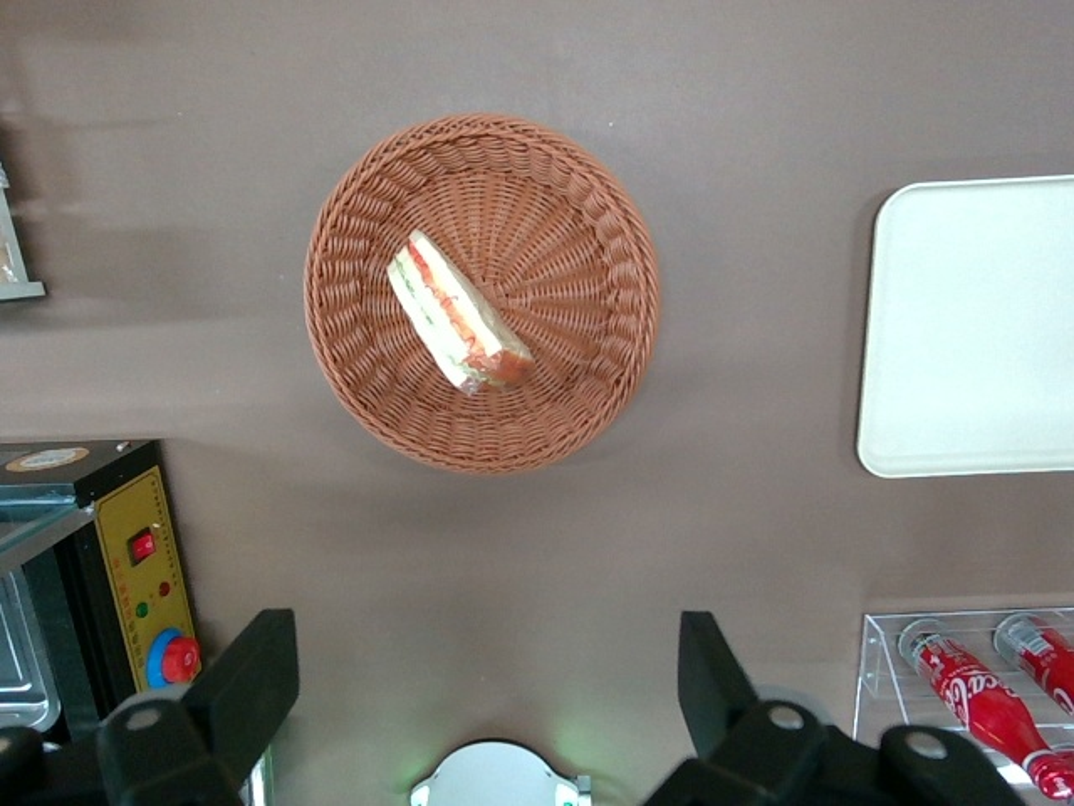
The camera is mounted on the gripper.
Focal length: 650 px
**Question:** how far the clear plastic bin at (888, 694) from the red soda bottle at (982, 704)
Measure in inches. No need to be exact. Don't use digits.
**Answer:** Six inches

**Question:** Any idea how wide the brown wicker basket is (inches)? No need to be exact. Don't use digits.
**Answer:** Eleven inches

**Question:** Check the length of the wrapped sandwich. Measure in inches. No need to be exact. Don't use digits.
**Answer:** Six inches

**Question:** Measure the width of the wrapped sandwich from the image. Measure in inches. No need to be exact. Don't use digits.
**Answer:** Two inches

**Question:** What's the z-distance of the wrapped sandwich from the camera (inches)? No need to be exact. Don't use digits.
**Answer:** Nineteen inches

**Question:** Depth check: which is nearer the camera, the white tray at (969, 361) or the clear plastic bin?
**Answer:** The white tray

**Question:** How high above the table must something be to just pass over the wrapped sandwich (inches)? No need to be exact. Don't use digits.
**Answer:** Five inches

